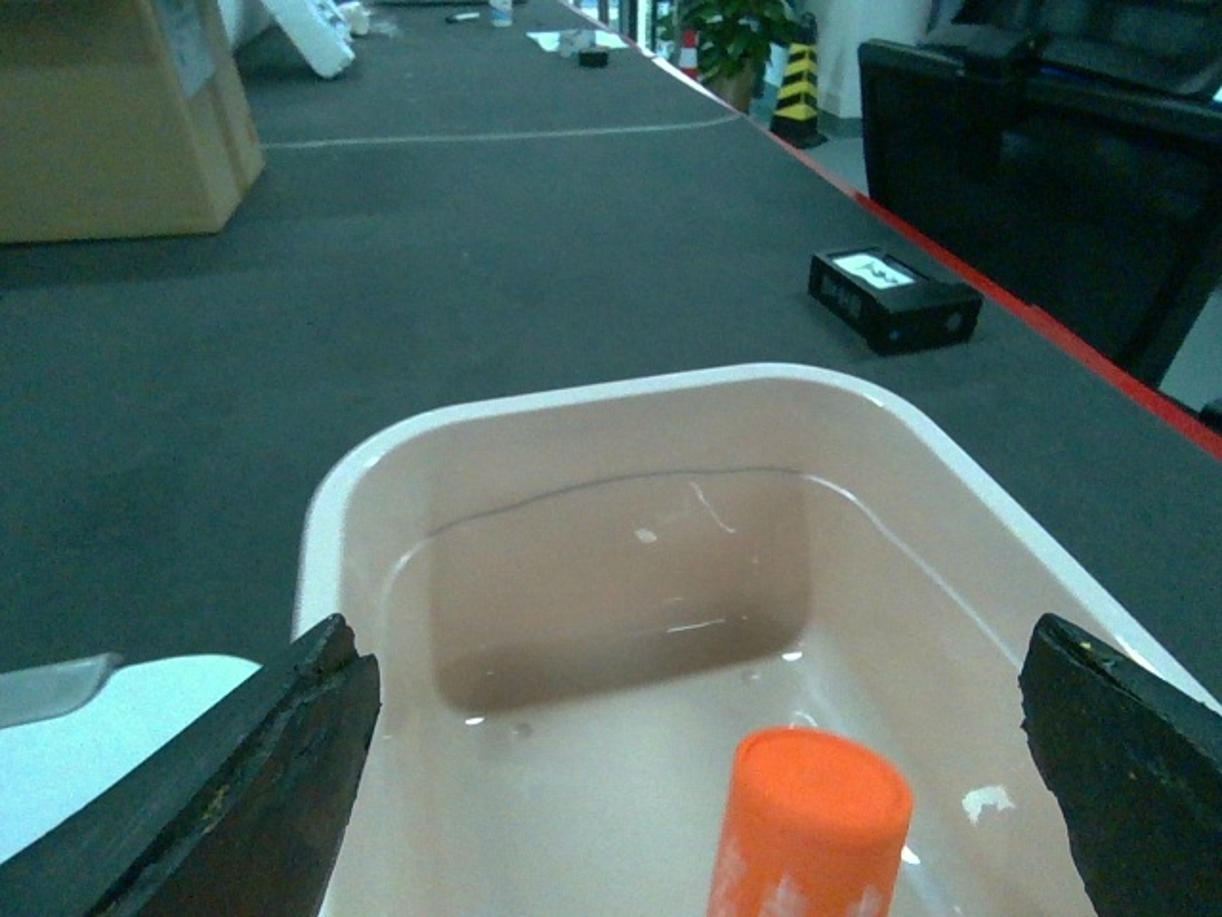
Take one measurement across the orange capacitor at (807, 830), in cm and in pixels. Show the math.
Actual span ≈ 4.7 cm
Endpoints: (725, 815), (901, 849)
Span in pixels = √((901 - 725)² + (849 - 815)²) = 179 px
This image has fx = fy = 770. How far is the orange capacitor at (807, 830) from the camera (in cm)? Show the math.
Distance from the camera = focal length · actual span / span in pixels = 770 · 4.7 / 179 = 20.2 cm
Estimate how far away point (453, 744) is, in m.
0.34
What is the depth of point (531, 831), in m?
0.32
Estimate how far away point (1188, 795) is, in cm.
7.3
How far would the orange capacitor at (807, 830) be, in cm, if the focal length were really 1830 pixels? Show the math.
Distance from the camera = focal length · actual span / span in pixels = 1830 · 4.7 / 179 = 48.1 cm
